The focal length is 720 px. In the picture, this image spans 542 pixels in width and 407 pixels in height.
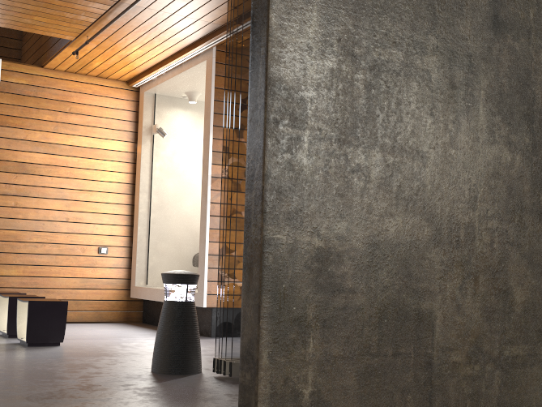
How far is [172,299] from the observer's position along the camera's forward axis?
16.0ft

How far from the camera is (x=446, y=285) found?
337 cm

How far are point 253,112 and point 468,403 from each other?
1694mm

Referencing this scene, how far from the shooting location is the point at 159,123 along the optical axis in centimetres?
913

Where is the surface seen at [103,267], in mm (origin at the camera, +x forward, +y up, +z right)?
(8794, -788, -2077)

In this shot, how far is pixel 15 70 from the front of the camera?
27.5 ft

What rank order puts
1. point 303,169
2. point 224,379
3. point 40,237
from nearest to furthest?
point 303,169 < point 224,379 < point 40,237

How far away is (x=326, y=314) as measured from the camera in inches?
118

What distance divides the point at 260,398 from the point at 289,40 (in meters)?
1.45

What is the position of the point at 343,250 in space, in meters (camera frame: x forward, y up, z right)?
(3.06, -0.20, 0.31)

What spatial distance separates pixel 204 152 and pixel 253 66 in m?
4.50

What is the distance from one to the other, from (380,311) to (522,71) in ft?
5.02

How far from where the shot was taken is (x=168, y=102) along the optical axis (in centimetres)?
922

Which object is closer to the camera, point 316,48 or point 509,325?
point 316,48

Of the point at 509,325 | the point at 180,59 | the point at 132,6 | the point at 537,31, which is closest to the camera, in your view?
the point at 509,325

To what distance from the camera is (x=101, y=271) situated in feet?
28.8

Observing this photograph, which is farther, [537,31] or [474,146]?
[537,31]

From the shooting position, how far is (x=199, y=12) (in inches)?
260

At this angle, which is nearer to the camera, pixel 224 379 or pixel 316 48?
pixel 316 48

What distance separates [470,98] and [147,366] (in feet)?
9.67

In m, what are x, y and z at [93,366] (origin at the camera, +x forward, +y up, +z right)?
(4.99, -1.15, -1.25)

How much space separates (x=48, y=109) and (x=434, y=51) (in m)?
6.22

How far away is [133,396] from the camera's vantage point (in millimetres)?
3898
